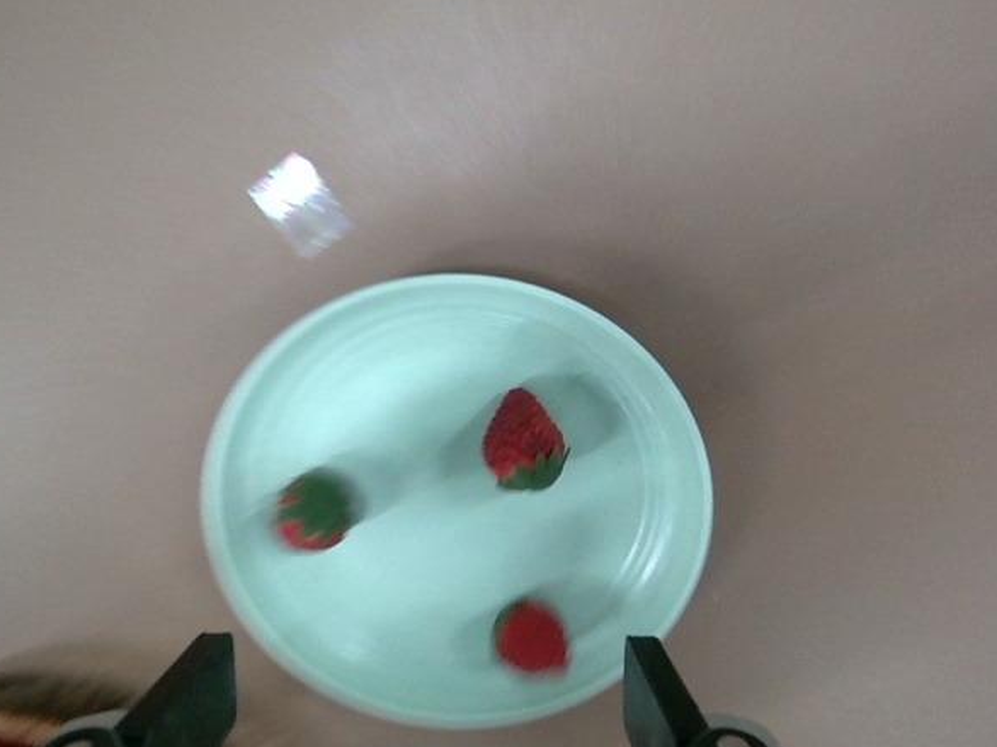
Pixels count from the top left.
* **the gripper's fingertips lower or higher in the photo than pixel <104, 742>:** higher
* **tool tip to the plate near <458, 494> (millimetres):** 114
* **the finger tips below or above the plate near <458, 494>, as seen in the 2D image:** below
